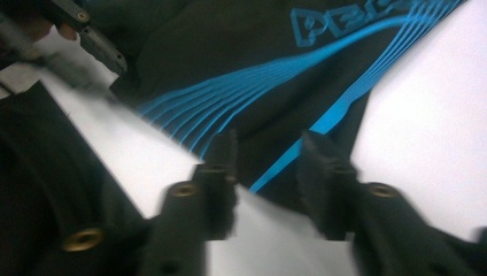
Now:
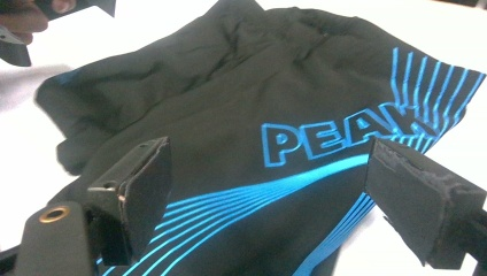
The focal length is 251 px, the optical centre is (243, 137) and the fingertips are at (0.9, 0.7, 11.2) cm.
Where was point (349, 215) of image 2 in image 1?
[378, 62]
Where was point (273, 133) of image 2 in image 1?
[302, 21]
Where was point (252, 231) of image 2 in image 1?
[294, 87]
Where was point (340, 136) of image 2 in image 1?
[363, 14]
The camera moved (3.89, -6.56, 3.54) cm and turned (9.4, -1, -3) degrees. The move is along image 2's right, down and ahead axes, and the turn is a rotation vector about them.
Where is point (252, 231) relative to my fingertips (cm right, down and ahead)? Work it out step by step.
Same point in image 1: (294, 87)
Lens distortion: small
Corrected for the turn = (294, 87) rotated by (-9.4, 1, 3) degrees = (299, 131)
Disparity in y = 131 - 231 = -100 px
Pixels from centre = 131 - 137 = -6 px
Depth = (focal length * move down - pixels from centre * move ahead) / disparity = (251 * (-6.56) - (-6) * 3.54) / (-100) = (-1646.56 - (-21.24)) / (-100) = -1625.32 / (-100) = 16.3 cm
Right of the camera = (x - centre x) * depth / focal length = (252 - 243) * 16.3 / 251 = 0.6 cm
Down from the camera = (y - centre y) * depth / focal length = (231 - 137) * 16.3 / 251 = 6.1 cm
From the fingertips = (right, down, depth) - fingertips = (0.6, 6.1, 16.3) - (0.9, 0.7, 11.2) = (-0.3, 5.4, 5.1) cm
Is that point where the fingertips would close? no
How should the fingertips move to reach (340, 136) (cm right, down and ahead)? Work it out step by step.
Same point in image 1: (363, 14)
Lens distortion: small
Corrected for the turn = (363, 14) rotated by (-9.4, 1, 3) degrees = (366, 67)
Disparity in y = 67 - 136 = -69 px
Pixels from centre = 67 - 137 = -70 px
Depth = (focal length * move down - pixels from centre * move ahead) / disparity = (251 * (-6.56) - (-70) * 3.54) / (-69) = (-1646.56 - (-247.8)) / (-69) = -1398.76 / (-69) = 20.3 cm
Right of the camera = (x - centre x) * depth / focal length = (340 - 243) * 20.3 / 251 = 7.8 cm
Down from the camera = (y - centre y) * depth / focal length = (136 - 137) * 20.3 / 251 = -0.1 cm
From the fingertips = (right, down, depth) - fingertips = (7.8, -0.1, 20.3) - (0.9, 0.7, 11.2) = (6.9, -0.8, 9.1) cm
Is that point where the fingertips would close? no
